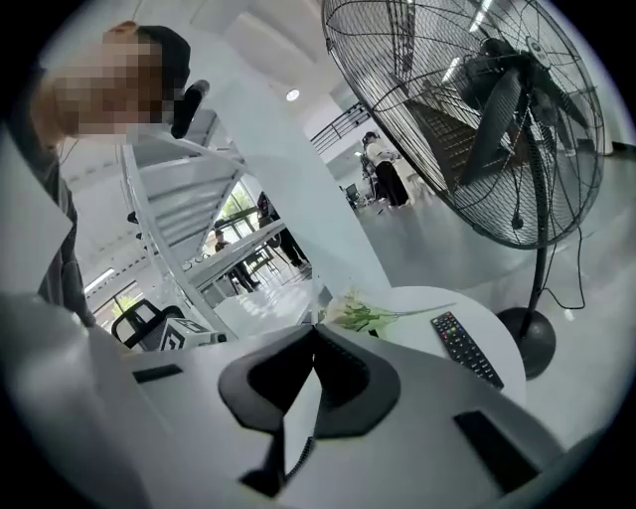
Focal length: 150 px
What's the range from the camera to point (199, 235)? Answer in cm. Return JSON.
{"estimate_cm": 124.7}

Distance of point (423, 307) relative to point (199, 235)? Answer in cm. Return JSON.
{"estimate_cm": 172.7}

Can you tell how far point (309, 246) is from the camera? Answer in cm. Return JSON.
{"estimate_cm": 65.2}

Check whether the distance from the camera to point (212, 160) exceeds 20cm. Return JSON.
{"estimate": true}

